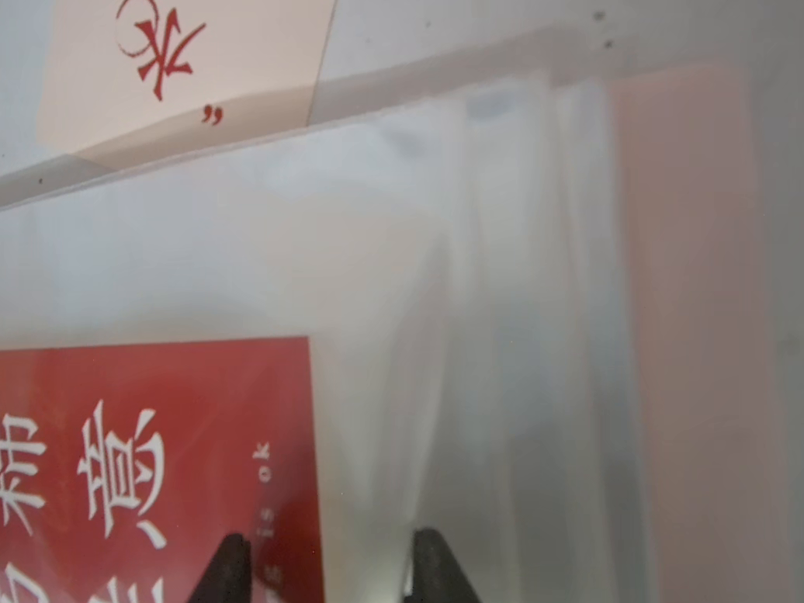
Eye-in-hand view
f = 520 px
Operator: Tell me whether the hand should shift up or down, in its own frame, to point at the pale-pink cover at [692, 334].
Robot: up
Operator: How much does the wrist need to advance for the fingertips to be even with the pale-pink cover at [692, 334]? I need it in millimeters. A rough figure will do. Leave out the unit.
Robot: 11
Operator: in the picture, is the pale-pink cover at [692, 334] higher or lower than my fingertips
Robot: higher
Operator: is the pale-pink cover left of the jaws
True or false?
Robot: false
